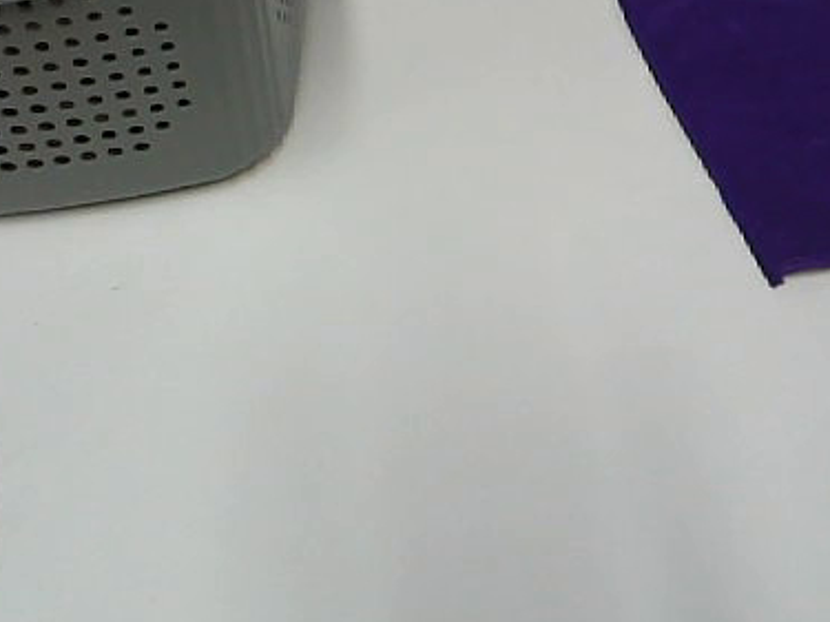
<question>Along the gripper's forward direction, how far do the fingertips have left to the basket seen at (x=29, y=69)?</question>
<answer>Roughly 27.6 centimetres.</answer>
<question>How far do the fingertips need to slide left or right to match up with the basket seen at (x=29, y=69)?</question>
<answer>Left 13.6 centimetres.</answer>
